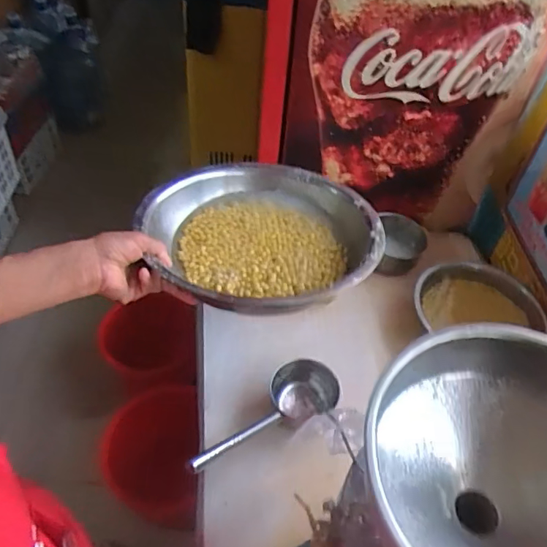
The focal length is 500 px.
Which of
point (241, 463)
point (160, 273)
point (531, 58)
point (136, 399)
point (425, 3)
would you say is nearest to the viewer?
point (160, 273)

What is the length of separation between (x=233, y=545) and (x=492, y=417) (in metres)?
0.592

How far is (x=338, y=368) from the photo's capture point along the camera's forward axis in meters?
1.258

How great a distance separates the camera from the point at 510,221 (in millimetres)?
1413

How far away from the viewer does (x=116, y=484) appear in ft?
4.159

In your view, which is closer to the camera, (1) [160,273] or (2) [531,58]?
(1) [160,273]

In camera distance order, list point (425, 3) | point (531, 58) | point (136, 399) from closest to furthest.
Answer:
point (425, 3), point (531, 58), point (136, 399)

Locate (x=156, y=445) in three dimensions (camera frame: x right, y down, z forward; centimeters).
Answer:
(-30.1, 44.5, 129.0)

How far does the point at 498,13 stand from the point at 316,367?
86.3 cm

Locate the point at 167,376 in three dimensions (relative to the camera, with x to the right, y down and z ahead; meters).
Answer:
(-0.289, 0.282, 1.362)

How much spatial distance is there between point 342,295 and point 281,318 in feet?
0.568

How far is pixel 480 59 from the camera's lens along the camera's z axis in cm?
113.9

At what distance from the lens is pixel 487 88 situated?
1180mm

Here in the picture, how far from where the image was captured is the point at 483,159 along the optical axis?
1430 millimetres

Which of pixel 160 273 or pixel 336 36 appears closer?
pixel 160 273

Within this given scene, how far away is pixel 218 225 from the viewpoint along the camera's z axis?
72.8cm

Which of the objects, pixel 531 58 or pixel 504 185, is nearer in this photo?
pixel 531 58

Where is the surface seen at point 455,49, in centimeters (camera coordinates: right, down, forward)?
(41.4, -51.0, 113.2)

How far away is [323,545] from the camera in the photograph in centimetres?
49.9

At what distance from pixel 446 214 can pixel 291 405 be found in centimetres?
79.4

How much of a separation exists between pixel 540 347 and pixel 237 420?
2.293 ft

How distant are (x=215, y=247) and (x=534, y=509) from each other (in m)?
0.479

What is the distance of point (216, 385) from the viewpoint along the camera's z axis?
111.1 centimetres
